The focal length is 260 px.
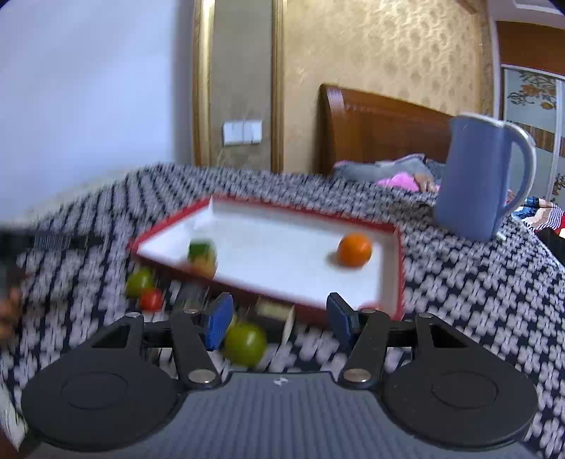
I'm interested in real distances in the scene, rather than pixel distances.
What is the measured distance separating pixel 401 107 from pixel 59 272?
68.14 inches

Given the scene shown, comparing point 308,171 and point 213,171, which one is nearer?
point 213,171

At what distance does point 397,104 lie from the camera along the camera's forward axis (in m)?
1.34

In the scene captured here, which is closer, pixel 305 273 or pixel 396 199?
pixel 305 273

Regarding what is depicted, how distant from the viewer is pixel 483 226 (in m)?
0.38

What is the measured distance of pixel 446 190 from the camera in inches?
16.94

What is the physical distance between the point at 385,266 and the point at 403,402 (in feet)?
0.96

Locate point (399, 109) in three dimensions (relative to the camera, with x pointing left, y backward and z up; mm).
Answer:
(-726, -1353, 763)

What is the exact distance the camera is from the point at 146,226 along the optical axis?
16.24 inches

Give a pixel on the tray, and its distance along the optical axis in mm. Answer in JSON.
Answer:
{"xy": [398, 268], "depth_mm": 280}

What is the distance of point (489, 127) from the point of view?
320mm

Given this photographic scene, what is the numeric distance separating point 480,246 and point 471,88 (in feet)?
7.75

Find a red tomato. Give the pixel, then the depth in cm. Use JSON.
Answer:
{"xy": [152, 299], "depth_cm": 23.7}

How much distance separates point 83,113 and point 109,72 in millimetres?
201

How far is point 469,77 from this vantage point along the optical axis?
5.284 ft

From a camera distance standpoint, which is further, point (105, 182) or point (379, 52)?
point (379, 52)

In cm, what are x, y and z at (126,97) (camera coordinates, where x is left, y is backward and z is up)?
(64.4, -86.0, 57.8)

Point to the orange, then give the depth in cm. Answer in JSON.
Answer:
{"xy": [354, 250], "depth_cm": 30.6}

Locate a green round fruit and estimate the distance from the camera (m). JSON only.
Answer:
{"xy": [245, 343], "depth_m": 0.187}

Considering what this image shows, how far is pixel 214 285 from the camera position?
0.824ft

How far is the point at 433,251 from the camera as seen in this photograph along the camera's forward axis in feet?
1.15
